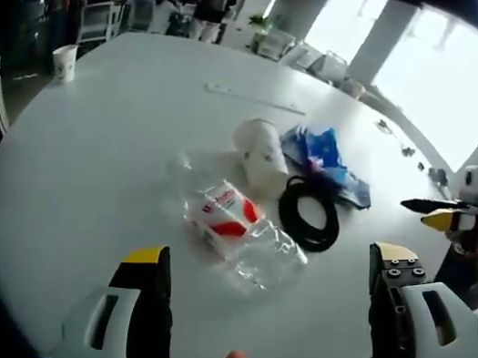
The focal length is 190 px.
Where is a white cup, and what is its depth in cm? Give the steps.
Position in the image: (257, 138)
Opposite edges: (250, 120), (276, 197)
Span in the image = √((276 - 250)² + (197 - 120)²) = 81 px
True span ≈ 11.6 cm
Depth = focal length · true span / span in the image = 190 · 11.6 / 81 = 27.2 cm
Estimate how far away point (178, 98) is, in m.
0.351
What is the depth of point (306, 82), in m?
0.893
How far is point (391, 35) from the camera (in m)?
1.845
